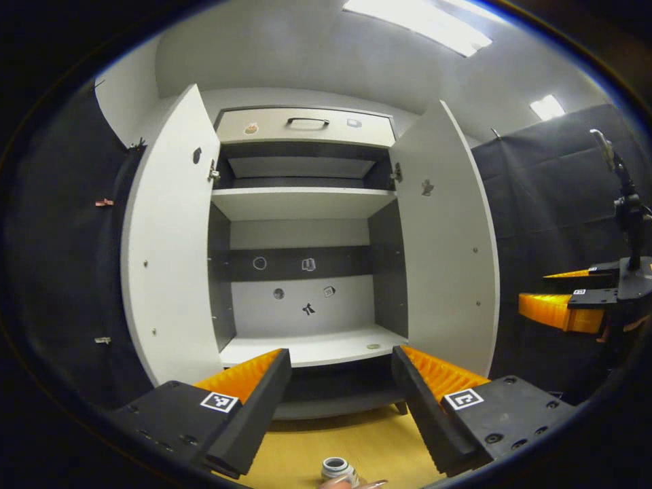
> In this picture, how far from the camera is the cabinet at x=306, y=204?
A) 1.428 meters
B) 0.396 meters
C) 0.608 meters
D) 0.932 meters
C)
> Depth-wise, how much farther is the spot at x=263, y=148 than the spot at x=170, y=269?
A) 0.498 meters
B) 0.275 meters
B)
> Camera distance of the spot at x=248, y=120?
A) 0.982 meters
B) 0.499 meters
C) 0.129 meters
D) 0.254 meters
B)
